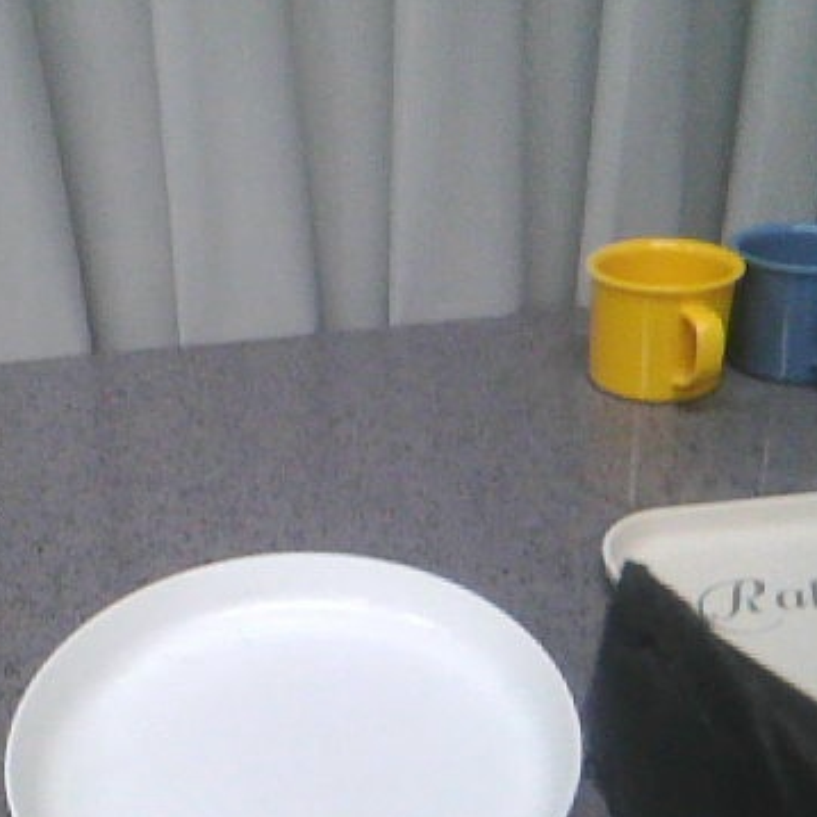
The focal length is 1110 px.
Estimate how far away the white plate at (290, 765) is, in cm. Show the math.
Physical size: about 18.2 cm
Edge pixels: (5, 766), (579, 766)
Size in the image = 579 - 5 = 574 px
Depth = focal length * physical size / size in the image = 1110 * 18.2 / 574 = 35.2 cm
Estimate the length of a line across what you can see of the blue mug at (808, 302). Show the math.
Physical size: about 9.1 cm
Edge pixels: (805, 384), (812, 224)
Size in the image = sqrt((812 - 805)^2 + (384 - 224)^2) = 160 px
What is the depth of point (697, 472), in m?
0.527
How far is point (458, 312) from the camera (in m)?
0.721
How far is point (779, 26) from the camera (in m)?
0.654
